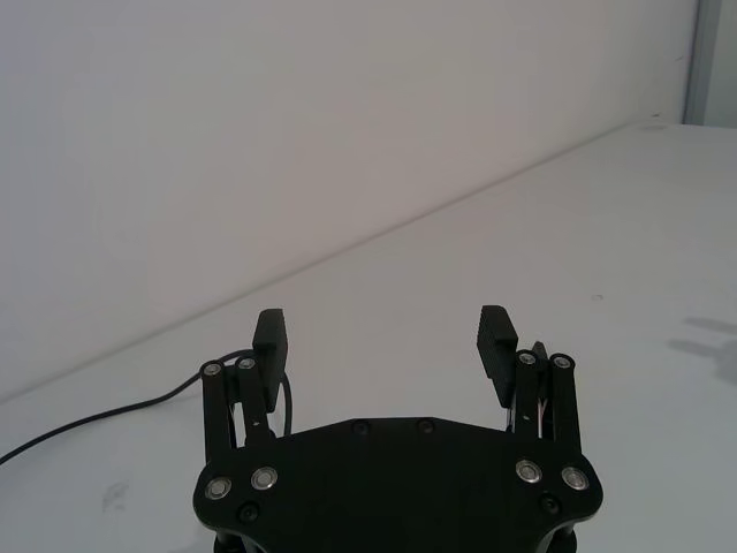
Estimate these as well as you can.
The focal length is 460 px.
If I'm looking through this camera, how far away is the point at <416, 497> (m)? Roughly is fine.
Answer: 0.10 m
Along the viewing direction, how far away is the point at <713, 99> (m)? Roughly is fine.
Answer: 0.86 m
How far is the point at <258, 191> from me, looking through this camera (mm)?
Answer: 496 mm
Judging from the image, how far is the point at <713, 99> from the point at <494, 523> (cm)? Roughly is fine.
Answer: 107 cm
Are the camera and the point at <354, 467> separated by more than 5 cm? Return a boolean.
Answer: true
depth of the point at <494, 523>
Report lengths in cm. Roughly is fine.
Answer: 9 cm
